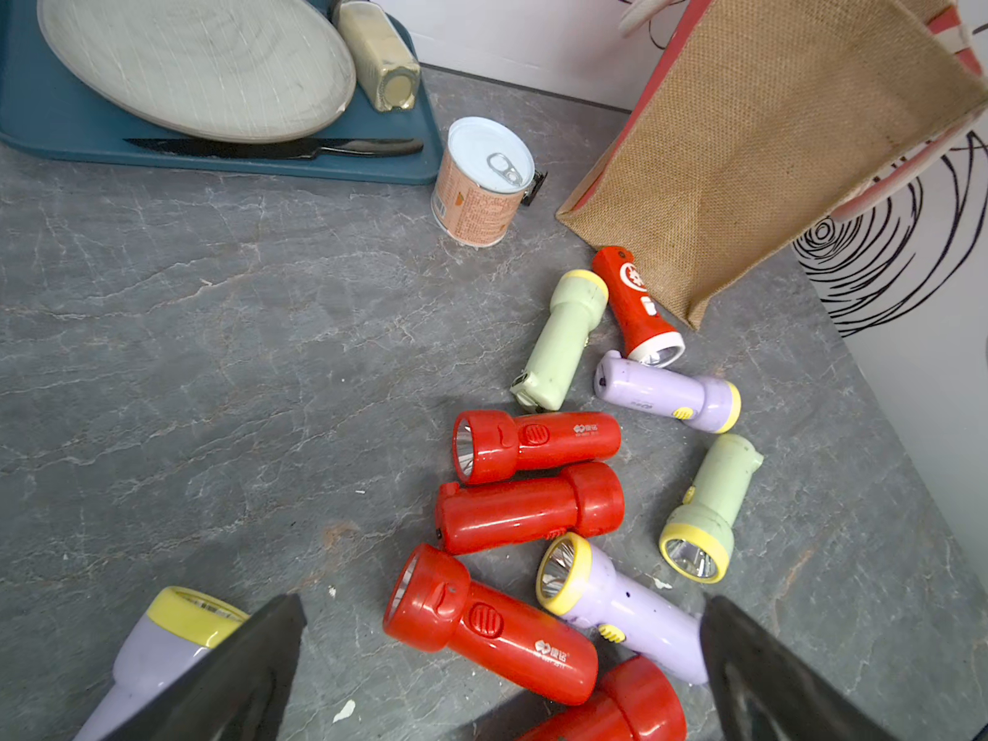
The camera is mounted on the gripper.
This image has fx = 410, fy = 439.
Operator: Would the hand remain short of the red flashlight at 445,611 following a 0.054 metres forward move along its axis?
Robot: Yep.
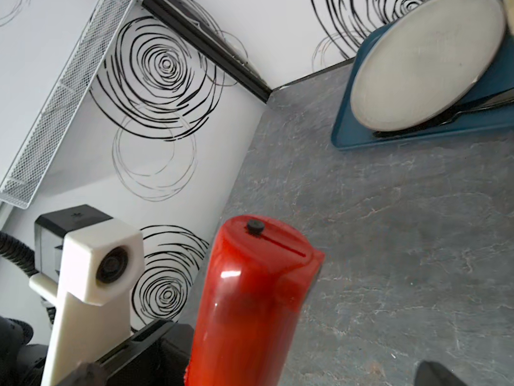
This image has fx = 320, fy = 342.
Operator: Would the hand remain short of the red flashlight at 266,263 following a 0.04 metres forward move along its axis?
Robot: Nope.
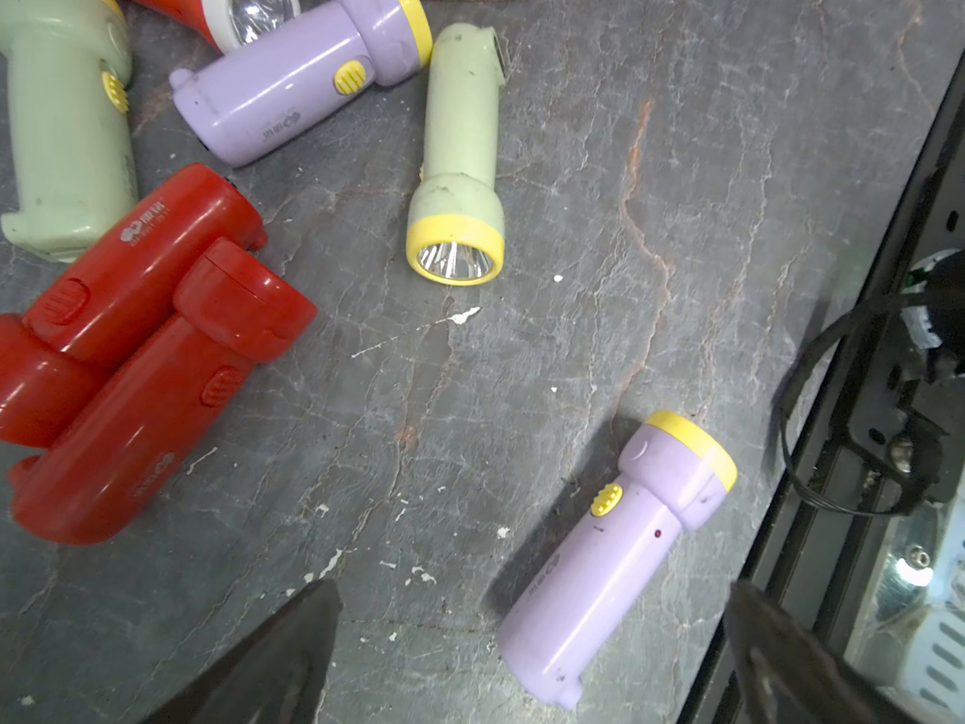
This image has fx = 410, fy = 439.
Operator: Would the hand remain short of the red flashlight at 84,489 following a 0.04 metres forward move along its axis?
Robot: Yep.
